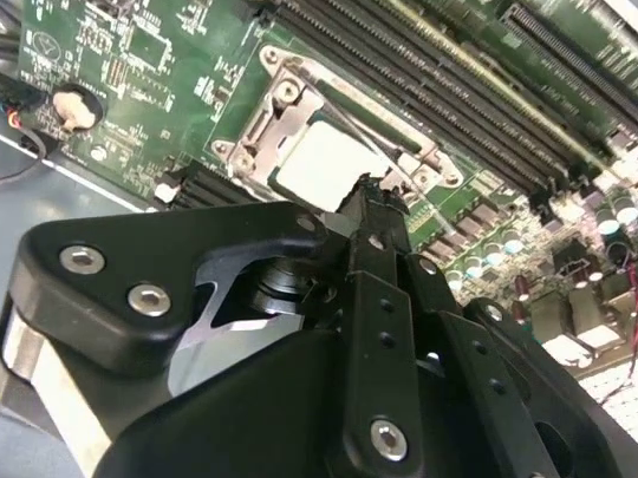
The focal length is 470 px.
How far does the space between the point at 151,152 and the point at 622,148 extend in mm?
212

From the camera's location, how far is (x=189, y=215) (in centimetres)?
9.4

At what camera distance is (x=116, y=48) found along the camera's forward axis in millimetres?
200

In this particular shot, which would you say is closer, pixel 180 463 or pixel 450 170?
pixel 180 463

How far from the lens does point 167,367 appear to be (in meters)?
0.075

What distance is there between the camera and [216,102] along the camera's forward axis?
0.208 metres

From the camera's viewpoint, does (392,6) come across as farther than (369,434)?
Yes

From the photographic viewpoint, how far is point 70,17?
0.637ft

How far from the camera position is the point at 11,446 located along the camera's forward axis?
179 mm

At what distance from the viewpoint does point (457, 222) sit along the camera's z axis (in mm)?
220

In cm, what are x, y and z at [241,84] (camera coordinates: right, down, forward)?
(-3.2, -6.5, 19.8)

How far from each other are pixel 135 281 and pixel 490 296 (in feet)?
0.731

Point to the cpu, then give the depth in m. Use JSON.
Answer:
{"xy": [320, 165], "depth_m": 0.209}

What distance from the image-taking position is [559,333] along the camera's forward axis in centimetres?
22.6

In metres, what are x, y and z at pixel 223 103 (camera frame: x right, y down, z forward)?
(-0.042, -0.060, 0.207)

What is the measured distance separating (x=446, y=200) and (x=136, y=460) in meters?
0.187

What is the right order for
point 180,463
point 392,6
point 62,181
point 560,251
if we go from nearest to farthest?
point 180,463 → point 392,6 → point 560,251 → point 62,181
